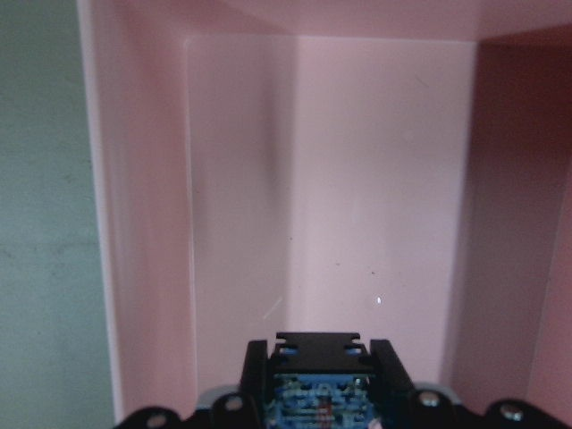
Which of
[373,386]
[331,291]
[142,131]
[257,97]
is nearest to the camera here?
[373,386]

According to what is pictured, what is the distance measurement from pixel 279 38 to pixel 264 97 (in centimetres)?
3.5

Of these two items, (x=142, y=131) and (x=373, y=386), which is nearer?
(x=373, y=386)

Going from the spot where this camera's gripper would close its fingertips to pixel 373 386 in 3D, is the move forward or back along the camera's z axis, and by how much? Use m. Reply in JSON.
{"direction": "back", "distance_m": 0.021}

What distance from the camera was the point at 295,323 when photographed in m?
0.276

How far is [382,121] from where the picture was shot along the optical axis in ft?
0.830

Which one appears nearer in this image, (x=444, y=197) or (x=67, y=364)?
(x=444, y=197)

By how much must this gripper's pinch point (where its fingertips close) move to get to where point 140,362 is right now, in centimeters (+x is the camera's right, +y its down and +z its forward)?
(-9.1, 2.1, 6.2)

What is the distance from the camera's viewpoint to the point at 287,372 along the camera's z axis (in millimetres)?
133

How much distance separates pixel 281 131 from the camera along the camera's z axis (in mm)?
253

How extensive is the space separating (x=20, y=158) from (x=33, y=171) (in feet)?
0.035

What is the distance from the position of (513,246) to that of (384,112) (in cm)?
12.2

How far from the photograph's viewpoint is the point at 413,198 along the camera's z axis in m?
0.262

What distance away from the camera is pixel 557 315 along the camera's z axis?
272mm

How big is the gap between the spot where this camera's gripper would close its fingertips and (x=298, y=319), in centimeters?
11.6

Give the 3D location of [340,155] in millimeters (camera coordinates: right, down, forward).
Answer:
(33, -38, 256)

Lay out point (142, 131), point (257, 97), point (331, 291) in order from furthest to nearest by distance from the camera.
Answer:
point (331, 291), point (257, 97), point (142, 131)

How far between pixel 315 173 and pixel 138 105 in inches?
4.29

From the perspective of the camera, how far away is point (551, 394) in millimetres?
276

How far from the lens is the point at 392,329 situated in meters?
0.279

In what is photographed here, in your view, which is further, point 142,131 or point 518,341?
point 518,341

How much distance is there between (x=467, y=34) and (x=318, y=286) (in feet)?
0.577

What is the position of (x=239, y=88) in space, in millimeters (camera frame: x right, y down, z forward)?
(-28, -77, 248)

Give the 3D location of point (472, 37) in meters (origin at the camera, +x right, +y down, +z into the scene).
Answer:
(0.108, -0.105, 0.242)

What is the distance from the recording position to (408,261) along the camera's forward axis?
0.270 meters

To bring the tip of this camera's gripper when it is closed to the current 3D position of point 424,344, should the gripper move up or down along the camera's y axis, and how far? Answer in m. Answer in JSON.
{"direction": "down", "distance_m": 0.030}

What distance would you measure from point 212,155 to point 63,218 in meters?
0.106
